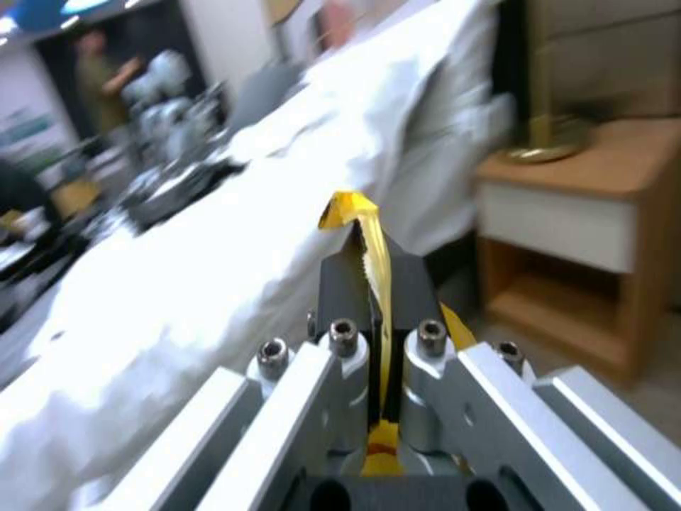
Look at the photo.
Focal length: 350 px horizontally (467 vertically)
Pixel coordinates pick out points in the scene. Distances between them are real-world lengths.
The segment joining the spot at (71, 398) and the spot at (17, 433) has a length of 0.08 m.
The range from the camera to the spot at (562, 294) is 1.09 m.
Out of the spot at (45, 458) and the spot at (156, 303), the one further from the camera is the spot at (156, 303).
The spot at (551, 157) sits 0.91 m from the camera.
The Euclidean distance from the spot at (551, 157) to the spot at (45, 458) measures 1.21 m.
The image puts the spot at (71, 398) at a depth of 0.62 m.
The depth at the spot at (96, 382) is 0.63 m.
The depth at the spot at (17, 433) is 0.58 m.
